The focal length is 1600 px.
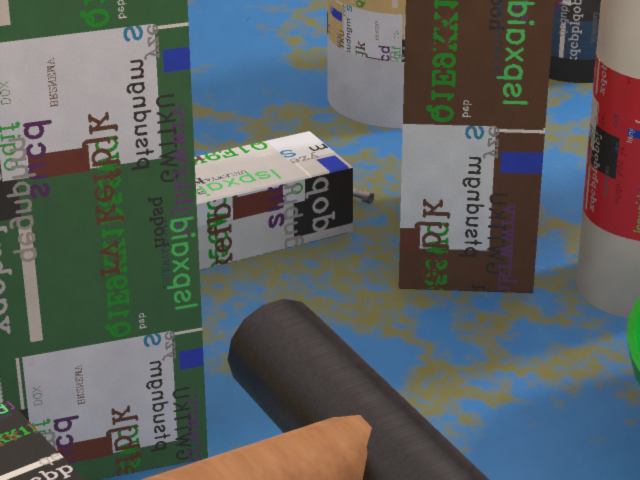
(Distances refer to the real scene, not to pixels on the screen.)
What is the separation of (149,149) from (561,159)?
0.356 metres

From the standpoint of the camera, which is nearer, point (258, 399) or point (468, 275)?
point (258, 399)

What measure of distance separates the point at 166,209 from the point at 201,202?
6.67 inches

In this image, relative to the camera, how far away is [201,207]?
2.424ft

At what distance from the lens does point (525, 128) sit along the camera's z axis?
0.695 m

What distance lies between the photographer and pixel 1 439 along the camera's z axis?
40.0 cm

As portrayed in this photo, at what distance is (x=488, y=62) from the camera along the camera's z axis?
68.2 cm

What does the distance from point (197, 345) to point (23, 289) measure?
0.072 m

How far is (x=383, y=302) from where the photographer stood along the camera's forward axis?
2.393 ft

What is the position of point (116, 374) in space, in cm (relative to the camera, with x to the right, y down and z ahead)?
(-7.6, 5.0, 59.5)

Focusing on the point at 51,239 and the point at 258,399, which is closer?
the point at 258,399

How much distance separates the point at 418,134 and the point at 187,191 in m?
0.163

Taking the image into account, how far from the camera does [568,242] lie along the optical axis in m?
0.778

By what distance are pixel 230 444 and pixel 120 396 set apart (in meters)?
0.058

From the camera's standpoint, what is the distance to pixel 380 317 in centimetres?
71.8

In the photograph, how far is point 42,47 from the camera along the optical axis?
1.724ft

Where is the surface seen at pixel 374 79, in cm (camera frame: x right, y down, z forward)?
(3.0, -8.9, 88.2)

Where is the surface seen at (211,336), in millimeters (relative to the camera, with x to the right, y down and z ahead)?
(-48, 43, 705)

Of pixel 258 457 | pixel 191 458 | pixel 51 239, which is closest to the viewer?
pixel 258 457

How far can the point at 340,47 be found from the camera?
2.919 ft

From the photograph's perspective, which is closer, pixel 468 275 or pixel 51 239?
pixel 51 239

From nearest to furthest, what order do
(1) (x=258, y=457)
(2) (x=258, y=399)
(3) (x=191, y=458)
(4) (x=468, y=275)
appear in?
(1) (x=258, y=457) → (2) (x=258, y=399) → (3) (x=191, y=458) → (4) (x=468, y=275)

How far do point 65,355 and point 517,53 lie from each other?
234 millimetres
